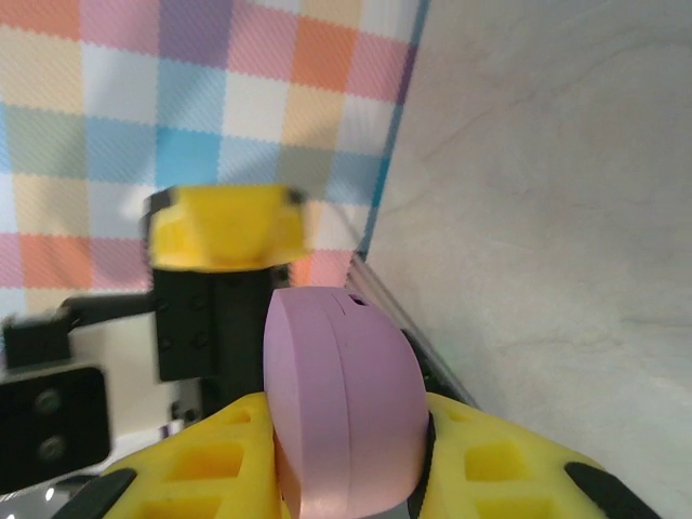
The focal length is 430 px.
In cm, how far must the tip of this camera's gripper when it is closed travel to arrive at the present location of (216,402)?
11.0

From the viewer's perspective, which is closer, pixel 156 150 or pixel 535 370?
pixel 535 370

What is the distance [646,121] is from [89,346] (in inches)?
14.60

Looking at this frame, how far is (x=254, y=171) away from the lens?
25.68 inches

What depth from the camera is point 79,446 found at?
15.8cm

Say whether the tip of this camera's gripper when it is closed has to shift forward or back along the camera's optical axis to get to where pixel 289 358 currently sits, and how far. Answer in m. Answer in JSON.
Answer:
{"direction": "back", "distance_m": 0.018}

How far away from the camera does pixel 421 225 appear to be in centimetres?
56.7

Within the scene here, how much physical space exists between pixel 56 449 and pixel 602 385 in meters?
0.35

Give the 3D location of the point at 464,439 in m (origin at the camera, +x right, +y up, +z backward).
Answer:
(0.021, -0.030, -0.071)

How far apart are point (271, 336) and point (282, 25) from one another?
0.59 m

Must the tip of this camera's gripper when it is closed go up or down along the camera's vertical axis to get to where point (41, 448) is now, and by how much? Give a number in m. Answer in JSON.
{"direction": "down", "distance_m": 0.032}

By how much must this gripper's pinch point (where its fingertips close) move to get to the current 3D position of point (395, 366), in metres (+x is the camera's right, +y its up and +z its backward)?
(0.008, 0.016, 0.017)

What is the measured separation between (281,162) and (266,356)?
0.60m

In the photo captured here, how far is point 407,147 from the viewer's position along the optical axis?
1.999 ft

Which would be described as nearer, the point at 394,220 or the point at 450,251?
the point at 450,251

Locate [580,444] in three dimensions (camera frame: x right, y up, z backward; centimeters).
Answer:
(19.1, -14.7, -33.6)

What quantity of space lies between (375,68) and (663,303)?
50.7 cm

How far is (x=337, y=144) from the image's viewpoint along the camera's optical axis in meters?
0.68

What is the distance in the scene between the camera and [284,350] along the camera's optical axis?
0.258ft

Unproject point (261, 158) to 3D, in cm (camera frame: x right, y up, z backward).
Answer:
(-12.1, 15.6, -64.6)

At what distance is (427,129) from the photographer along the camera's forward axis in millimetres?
562

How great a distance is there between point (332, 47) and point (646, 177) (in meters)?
0.46

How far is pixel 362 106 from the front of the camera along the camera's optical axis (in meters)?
0.66

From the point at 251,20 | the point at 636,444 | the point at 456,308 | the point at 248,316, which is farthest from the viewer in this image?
the point at 251,20

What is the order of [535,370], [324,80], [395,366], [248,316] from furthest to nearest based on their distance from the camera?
[324,80] → [535,370] → [248,316] → [395,366]

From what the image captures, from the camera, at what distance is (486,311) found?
17.51 inches

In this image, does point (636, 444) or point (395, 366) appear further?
point (636, 444)
